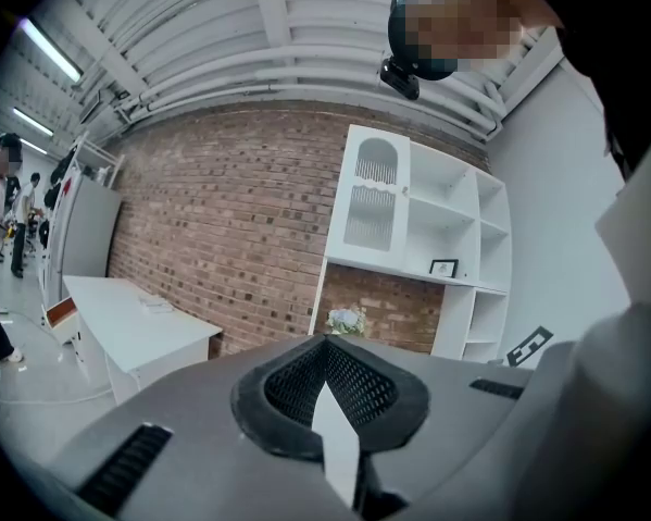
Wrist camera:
1. How far into the scene is point (363, 177), counting from the camera?
[1] 606 millimetres
[2] 1244 millimetres
[1]
2. does point (305, 262) sit further than 1400 millimetres away from the lens
[1] No
[2] Yes
[1]
3. Find the distance between point (336, 319) and the camera.
[1] 662 millimetres
[2] 312 millimetres
[3] 455 millimetres
[4] 964 millimetres
[1]
4. I'd like the distance from the camera to point (303, 141).
[1] 954 millimetres
[2] 1561 millimetres
[1]
